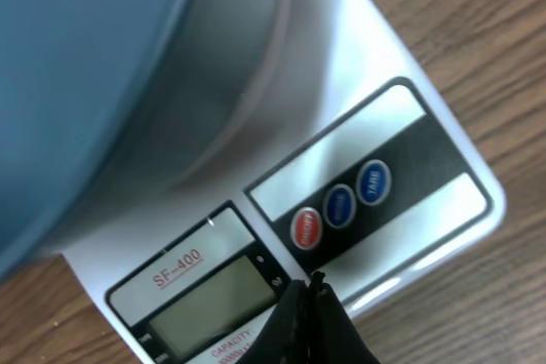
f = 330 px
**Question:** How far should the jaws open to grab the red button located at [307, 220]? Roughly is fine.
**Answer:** About 1 cm

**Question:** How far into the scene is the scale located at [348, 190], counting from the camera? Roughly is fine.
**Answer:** About 11 cm

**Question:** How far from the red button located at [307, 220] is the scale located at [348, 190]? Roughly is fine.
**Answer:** About 2 cm

